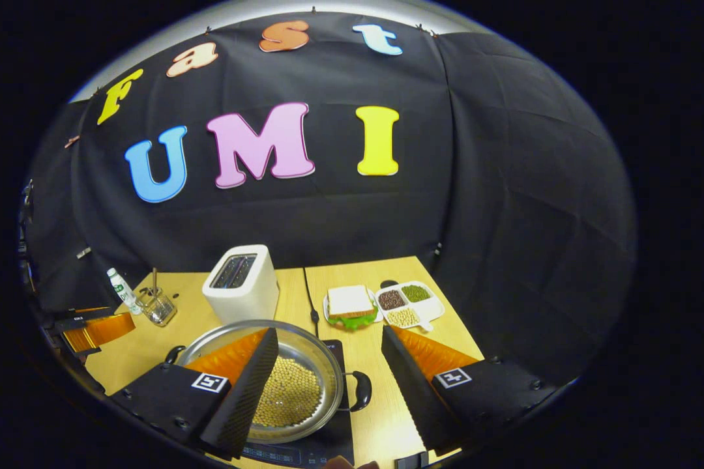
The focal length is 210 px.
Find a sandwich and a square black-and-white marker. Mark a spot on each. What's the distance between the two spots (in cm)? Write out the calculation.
Sandwich: at (353, 310), depth ≈ 46.3 cm
Square black-and-white marker: at (452, 378), depth ≈ 5.7 cm
Difference in the image plane ≈ 12.2 cm
Depth difference = 46.3 − 5.7 = 40.6 cm
Total distance = √(difference in the image plane² + depth difference²) = √(12.2² + 40.6²) = 42.4 cm
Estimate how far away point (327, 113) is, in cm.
63.5
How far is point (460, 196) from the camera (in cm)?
76.8
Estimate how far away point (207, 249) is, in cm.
80.1
